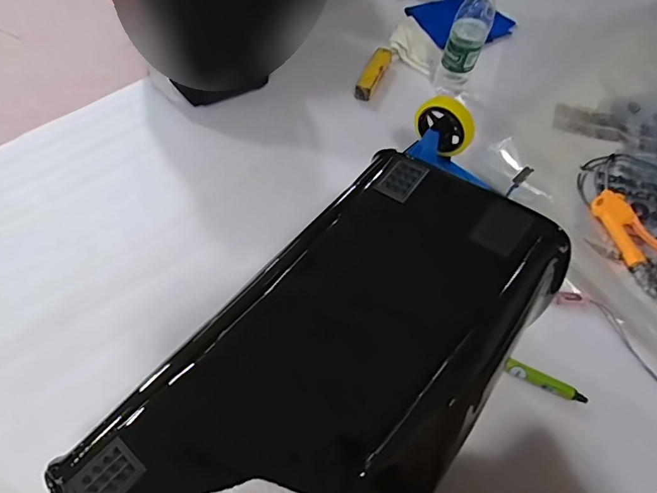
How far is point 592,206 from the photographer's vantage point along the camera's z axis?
2.677 ft

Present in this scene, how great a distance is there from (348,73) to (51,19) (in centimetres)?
70.8

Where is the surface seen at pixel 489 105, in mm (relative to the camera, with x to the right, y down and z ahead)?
(312, -275, 930)

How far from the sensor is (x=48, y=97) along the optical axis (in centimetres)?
89.4

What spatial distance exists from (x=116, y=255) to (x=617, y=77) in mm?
1064

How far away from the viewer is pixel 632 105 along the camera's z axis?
3.215 ft

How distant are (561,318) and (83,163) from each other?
853 mm

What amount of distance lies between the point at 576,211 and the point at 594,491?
41.4cm

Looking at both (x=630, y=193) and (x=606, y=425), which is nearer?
(x=606, y=425)

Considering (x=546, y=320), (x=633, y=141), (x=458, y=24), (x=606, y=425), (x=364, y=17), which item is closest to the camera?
(x=606, y=425)

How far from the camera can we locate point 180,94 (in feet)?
2.839

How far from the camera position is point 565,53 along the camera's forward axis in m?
1.274

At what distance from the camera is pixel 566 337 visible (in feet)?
2.326

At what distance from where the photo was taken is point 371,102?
0.906 metres

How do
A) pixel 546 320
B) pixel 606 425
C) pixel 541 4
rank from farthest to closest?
pixel 541 4 > pixel 546 320 > pixel 606 425

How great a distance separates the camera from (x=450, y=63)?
2.840 ft

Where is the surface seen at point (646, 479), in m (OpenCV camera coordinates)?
(0.408, 0.301, 0.631)

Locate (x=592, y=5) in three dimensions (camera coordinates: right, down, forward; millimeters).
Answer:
(633, -584, 1172)

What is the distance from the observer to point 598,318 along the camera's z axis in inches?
28.30

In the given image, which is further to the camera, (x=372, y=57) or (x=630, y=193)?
(x=372, y=57)

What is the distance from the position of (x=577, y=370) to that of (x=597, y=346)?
0.051 m

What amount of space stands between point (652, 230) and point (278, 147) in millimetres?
645

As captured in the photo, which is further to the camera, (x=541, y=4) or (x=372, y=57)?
(x=541, y=4)
